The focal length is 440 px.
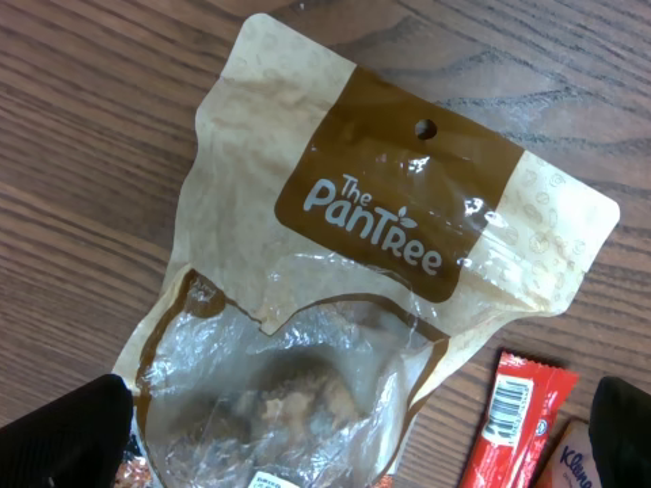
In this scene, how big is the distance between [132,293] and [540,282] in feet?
0.559

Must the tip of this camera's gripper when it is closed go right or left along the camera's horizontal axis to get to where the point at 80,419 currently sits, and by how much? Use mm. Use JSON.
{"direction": "left", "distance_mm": 46}

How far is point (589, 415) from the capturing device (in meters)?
0.082

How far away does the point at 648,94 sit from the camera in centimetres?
15.4

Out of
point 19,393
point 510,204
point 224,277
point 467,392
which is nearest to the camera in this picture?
point 510,204

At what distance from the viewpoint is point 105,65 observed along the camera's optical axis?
6.88 inches

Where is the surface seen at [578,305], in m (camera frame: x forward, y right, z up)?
(0.179, 0.107, -0.026)

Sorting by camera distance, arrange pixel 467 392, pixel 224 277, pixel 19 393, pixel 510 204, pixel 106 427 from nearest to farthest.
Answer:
pixel 106 427 < pixel 510 204 < pixel 224 277 < pixel 467 392 < pixel 19 393

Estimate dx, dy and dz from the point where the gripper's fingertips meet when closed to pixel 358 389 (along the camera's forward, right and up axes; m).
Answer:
(0.087, 0.008, -0.026)

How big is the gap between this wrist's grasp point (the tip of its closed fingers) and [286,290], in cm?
7.7

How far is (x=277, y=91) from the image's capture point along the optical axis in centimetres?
16.2

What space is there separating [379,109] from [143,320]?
0.428ft

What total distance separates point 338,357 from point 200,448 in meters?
0.068

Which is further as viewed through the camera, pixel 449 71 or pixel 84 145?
pixel 84 145

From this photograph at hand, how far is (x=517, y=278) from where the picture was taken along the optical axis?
0.505 ft

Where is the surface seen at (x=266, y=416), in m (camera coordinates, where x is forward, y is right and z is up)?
(0.181, -0.024, -0.070)

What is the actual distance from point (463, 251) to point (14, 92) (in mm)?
185

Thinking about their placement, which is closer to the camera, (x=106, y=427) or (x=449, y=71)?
(x=106, y=427)

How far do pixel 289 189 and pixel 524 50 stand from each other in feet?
0.325

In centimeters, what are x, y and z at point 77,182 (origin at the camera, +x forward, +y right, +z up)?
(18.9, -10.3, 2.6)

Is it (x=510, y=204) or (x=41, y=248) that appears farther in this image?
(x=41, y=248)

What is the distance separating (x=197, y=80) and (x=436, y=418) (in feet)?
0.585

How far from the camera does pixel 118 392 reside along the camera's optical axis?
0.085m

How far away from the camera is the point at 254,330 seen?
18.1 centimetres

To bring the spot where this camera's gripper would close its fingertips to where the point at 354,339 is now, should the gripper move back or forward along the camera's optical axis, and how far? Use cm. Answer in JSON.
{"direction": "forward", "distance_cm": 8.1}

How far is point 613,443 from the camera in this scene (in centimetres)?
7.5

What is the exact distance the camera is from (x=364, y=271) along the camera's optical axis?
154 mm
